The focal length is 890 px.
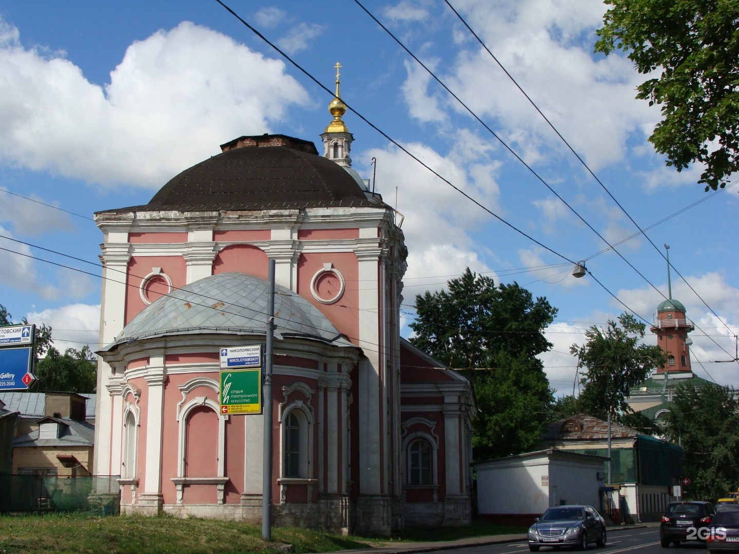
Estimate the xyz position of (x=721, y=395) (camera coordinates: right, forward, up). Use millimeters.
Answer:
(25911, 65188, -8700)

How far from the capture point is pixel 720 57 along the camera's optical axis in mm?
13867

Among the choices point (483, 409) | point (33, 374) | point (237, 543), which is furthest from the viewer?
point (483, 409)

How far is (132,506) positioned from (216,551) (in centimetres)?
705

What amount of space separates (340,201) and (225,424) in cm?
948

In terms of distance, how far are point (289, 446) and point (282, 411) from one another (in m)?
1.14

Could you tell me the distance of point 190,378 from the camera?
24922 mm

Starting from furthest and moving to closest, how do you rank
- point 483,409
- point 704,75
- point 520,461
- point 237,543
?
point 483,409 > point 520,461 > point 237,543 > point 704,75

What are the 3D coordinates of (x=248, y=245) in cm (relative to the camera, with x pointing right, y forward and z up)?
(-415, 3044, 107)

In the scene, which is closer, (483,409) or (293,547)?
(293,547)

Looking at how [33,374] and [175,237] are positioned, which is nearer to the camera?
[33,374]

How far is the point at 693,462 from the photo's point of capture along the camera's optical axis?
66.3 meters

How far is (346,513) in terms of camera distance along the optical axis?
26219 mm

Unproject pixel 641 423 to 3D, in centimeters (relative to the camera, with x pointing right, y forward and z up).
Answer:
(2041, 6644, -1098)

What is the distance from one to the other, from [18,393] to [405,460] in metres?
23.6

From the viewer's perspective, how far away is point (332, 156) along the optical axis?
5438 cm

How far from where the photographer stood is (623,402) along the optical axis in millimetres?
63812

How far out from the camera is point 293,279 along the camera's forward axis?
30156 mm

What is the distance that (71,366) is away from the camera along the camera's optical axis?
213 ft

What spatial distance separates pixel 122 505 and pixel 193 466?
2.69 metres

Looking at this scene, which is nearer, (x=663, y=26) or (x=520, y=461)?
(x=663, y=26)

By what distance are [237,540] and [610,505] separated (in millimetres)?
35542

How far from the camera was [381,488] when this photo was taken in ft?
93.8
